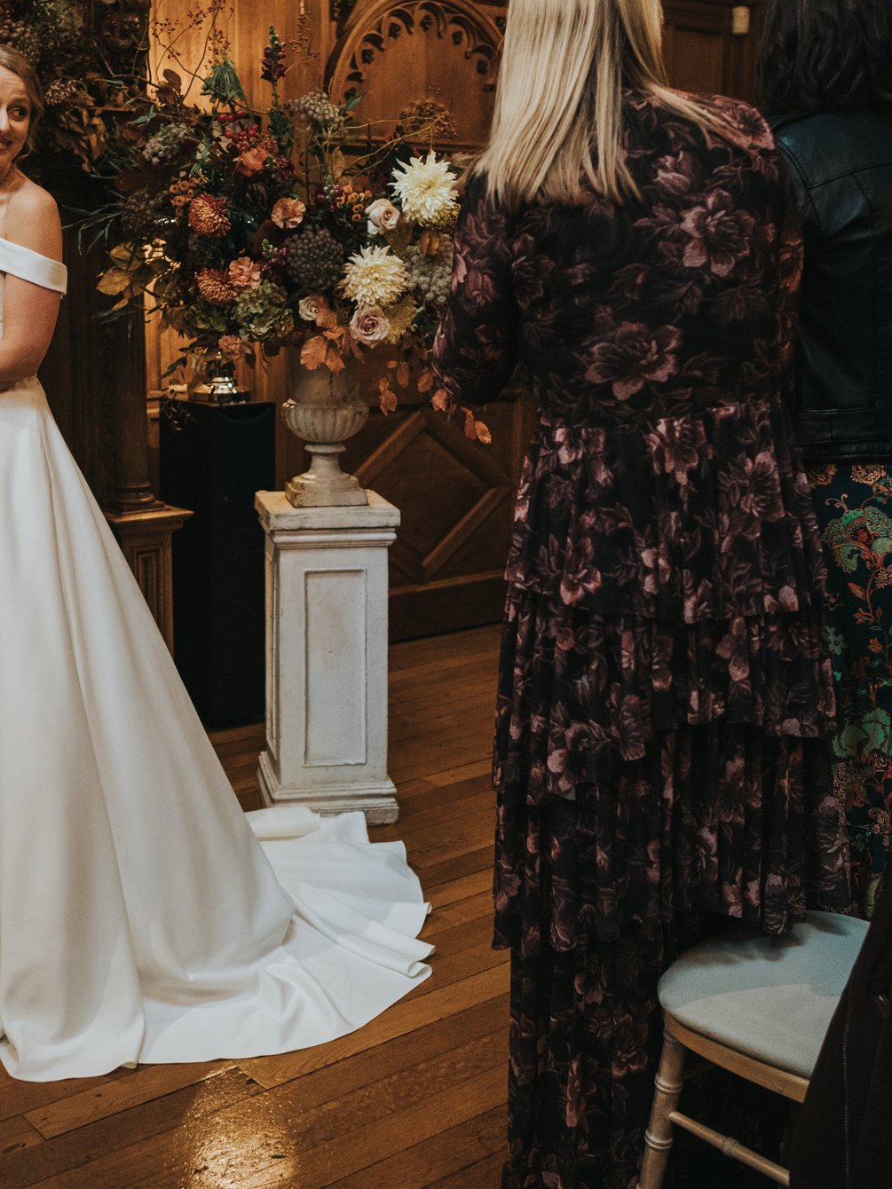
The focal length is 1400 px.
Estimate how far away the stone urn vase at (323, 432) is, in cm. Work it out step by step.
Endpoints: (326, 368), (326, 507)
Physical size ≈ 36.7 cm
Size in the image = 507 − 368 = 139 px
Depth = focal length × physical size ÷ size in the image = 1400 × 36.7 ÷ 139 = 369.6 cm
